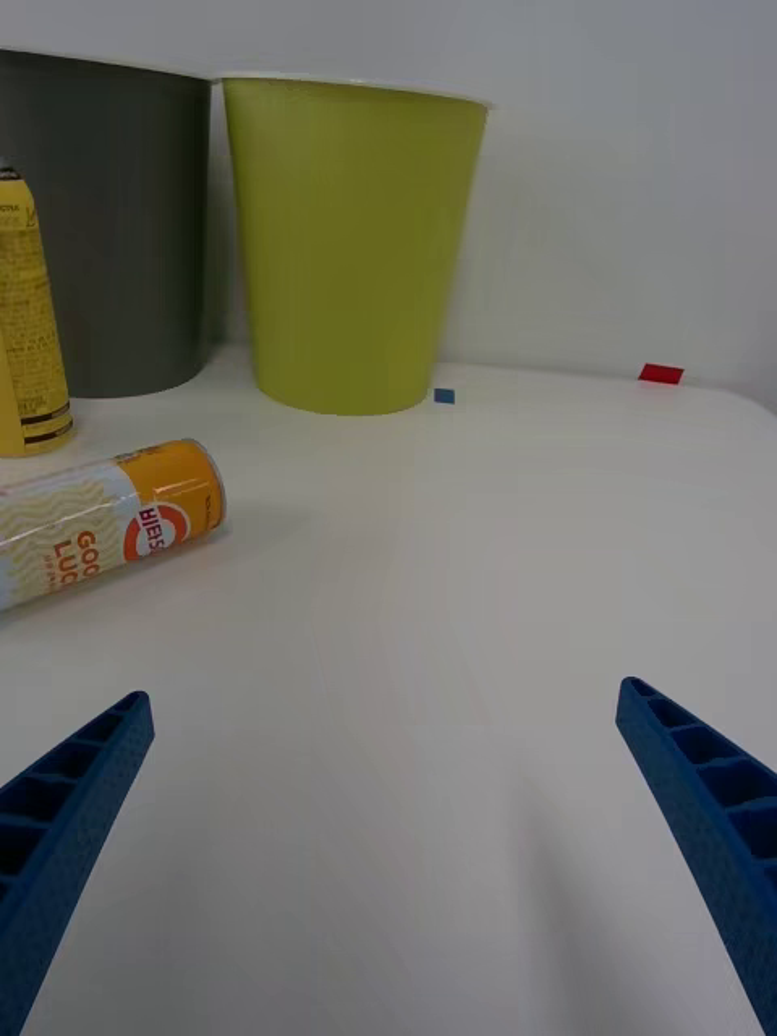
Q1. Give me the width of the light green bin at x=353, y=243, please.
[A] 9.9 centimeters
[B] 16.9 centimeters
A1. [B] 16.9 centimeters

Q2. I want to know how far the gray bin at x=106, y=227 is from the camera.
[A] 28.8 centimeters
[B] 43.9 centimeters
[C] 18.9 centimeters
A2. [B] 43.9 centimeters

